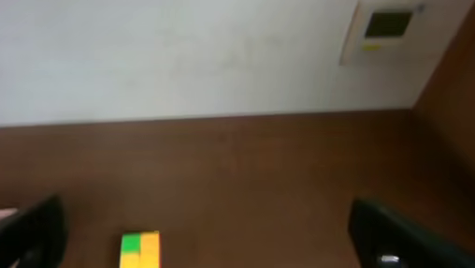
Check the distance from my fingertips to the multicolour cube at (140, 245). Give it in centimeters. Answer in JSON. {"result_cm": 35.9}
